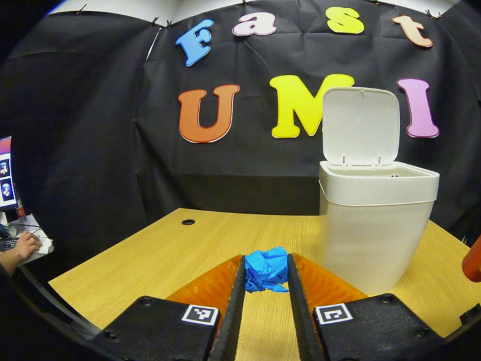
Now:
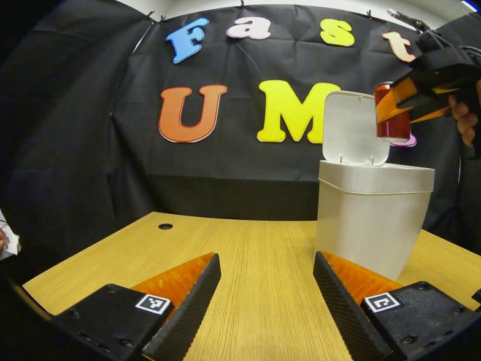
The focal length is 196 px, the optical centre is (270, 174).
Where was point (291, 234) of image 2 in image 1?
[304, 229]
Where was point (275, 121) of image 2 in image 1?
[288, 117]
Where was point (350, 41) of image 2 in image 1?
[360, 28]
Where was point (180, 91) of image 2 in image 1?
[196, 93]
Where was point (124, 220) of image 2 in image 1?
[154, 216]
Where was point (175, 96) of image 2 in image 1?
[192, 99]
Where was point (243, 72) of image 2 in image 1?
[254, 69]
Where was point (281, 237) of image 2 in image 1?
[293, 233]
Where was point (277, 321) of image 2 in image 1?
[263, 313]
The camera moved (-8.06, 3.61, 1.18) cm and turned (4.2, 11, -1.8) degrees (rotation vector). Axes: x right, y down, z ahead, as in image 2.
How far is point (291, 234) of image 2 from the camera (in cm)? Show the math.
Same point in image 1: (304, 229)
Lens distortion: too large to triangulate
Depth by eye: about 59.4 cm
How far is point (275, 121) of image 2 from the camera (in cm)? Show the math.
Same point in image 1: (288, 117)
Lens distortion: too large to triangulate
Depth by eye: about 72.5 cm
